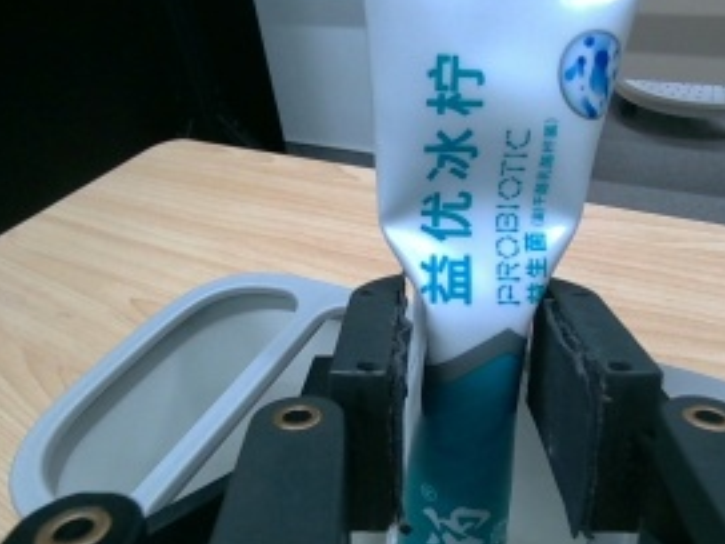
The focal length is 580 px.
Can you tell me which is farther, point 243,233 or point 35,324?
point 243,233

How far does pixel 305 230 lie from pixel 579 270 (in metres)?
0.17

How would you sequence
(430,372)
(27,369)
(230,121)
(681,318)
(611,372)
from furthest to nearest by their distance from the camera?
1. (230,121)
2. (27,369)
3. (681,318)
4. (430,372)
5. (611,372)

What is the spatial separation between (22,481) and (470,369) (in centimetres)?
8.8

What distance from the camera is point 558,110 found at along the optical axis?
79 mm

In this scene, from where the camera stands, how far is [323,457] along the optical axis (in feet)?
0.21

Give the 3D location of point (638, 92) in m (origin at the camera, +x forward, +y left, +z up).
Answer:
(1.606, -0.796, 0.519)

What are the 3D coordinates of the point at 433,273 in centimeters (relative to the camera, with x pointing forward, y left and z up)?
(8.9, -1.1, 0.0)

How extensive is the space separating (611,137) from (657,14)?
0.56 metres

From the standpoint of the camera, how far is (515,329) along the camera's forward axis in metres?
0.09

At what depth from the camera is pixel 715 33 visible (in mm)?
1043

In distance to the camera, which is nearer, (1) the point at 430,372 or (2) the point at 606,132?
(1) the point at 430,372

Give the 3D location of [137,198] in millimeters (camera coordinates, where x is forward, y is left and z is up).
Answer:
(456, 168, 55)

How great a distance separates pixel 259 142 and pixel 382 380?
151.9 cm

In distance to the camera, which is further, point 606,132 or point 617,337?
point 606,132

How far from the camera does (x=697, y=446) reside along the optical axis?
60 mm

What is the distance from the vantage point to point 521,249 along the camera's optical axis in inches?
3.43

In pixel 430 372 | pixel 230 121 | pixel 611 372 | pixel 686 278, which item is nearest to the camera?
pixel 611 372

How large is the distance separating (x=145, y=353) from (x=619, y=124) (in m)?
1.78

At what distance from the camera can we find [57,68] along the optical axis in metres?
1.27

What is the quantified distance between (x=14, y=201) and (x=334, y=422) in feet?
4.68

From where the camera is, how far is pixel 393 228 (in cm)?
8.9

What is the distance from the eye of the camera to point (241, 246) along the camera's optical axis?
0.38 meters
